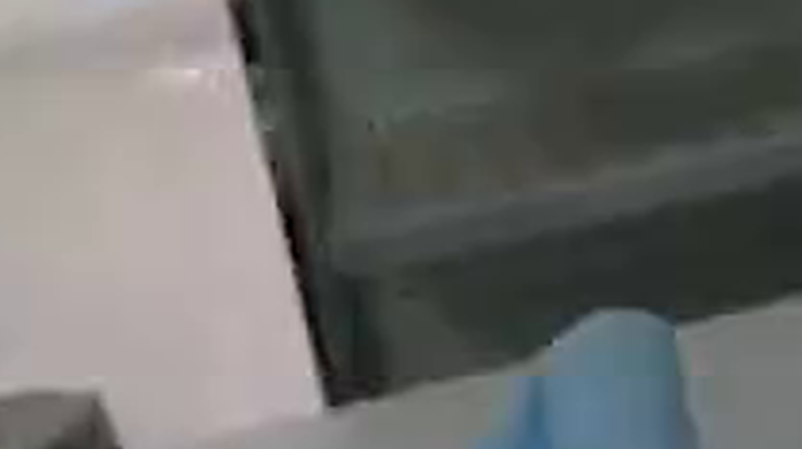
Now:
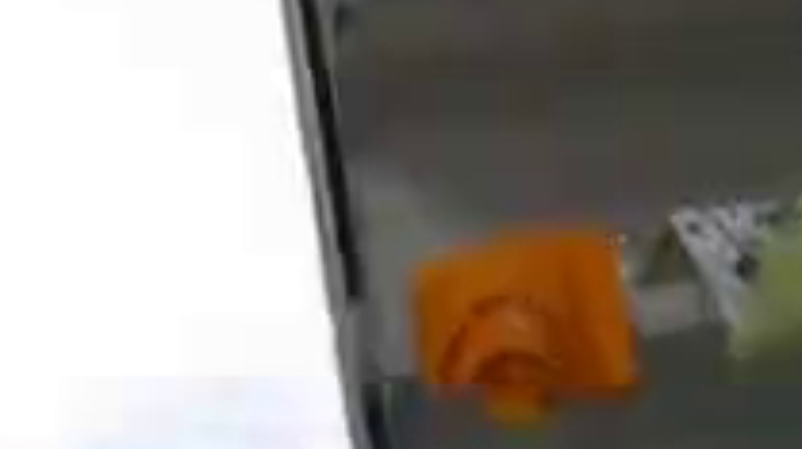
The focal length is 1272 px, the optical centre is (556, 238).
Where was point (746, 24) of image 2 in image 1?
out of view
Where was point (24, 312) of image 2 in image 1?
out of view
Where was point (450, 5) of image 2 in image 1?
out of view
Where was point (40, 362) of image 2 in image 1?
out of view
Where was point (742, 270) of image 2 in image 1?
out of view
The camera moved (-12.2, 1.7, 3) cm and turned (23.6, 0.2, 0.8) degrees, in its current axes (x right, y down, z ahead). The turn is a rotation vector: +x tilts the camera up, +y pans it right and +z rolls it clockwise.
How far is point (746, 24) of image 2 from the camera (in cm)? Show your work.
Match in image 1: out of view, so can't triangulate
Estimated depth ≈ 145.2 cm
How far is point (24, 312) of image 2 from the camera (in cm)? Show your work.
Match in image 1: out of view, so can't triangulate
Estimated depth ≈ 156.0 cm
